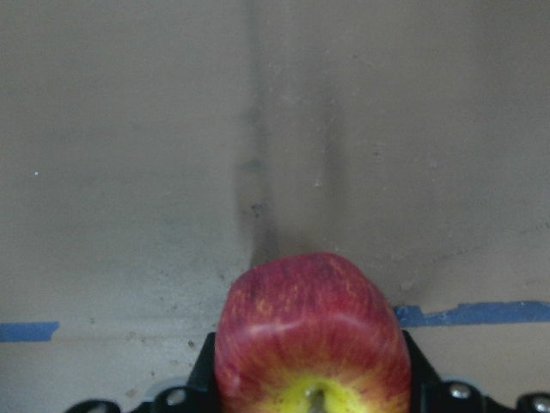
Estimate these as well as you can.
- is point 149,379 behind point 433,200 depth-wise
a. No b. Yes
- b.
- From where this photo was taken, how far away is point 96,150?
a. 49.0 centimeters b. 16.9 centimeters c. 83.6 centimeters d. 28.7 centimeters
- b.
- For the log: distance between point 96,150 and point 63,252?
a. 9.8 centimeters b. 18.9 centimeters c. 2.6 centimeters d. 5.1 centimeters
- d.
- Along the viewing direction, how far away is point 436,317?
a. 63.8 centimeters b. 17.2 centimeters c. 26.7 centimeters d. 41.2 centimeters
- b.
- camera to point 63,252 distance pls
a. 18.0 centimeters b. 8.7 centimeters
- a.
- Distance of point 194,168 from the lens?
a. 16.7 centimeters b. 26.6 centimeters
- a.
